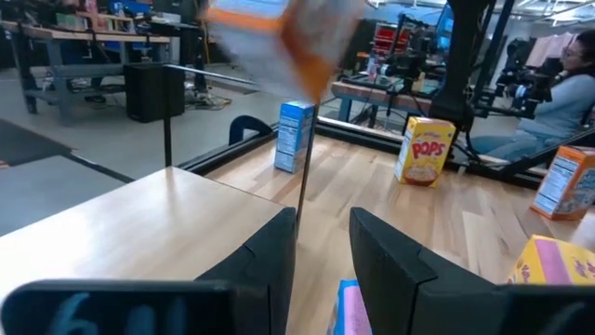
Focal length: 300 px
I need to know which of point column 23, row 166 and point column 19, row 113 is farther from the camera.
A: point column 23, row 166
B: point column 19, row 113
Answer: B
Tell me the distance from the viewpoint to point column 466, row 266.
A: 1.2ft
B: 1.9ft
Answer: A
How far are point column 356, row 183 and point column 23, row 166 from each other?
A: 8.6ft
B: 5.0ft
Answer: A
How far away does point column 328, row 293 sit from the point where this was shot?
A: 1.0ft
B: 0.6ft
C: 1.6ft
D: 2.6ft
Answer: A
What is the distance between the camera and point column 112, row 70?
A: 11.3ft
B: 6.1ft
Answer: A
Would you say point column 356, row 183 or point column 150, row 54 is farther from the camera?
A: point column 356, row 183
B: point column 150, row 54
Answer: B
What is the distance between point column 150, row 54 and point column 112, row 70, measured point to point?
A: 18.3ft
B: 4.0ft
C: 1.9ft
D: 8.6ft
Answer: C
